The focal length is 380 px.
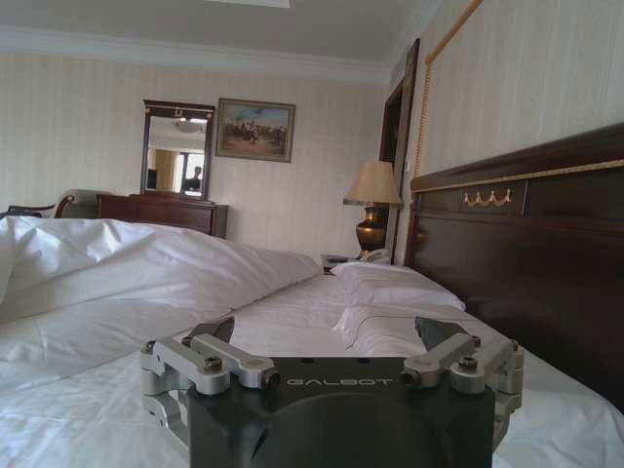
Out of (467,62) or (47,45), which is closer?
(467,62)

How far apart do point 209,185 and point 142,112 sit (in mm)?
1033

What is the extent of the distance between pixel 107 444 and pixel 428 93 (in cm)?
245.4

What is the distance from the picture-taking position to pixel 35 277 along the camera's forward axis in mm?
830

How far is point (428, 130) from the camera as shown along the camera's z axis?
2328mm

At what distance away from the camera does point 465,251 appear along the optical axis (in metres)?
1.499

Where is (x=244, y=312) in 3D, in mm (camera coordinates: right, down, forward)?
(-223, 265, 1338)

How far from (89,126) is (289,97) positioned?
84.31 inches

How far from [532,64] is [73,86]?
171.17 inches

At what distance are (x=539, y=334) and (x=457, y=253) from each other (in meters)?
0.612

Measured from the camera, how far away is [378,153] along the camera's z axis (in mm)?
3999

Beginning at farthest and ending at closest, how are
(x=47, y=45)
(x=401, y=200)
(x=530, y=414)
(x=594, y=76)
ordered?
(x=47, y=45), (x=401, y=200), (x=594, y=76), (x=530, y=414)

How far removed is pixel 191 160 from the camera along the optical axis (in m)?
3.998

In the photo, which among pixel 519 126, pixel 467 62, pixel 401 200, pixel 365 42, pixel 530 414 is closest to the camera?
pixel 530 414

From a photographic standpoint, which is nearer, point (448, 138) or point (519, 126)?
point (519, 126)

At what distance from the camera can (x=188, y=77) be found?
156.06 inches

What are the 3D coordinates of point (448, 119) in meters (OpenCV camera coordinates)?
(0.725, -0.610, 1.972)

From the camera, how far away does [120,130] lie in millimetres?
4014

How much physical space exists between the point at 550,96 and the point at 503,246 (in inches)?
18.13

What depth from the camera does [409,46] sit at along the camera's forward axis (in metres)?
3.118

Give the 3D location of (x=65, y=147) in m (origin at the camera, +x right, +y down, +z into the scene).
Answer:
(-2.582, -0.953, 4.036)

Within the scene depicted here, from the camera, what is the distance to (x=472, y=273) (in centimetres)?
142.2

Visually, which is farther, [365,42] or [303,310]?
[365,42]
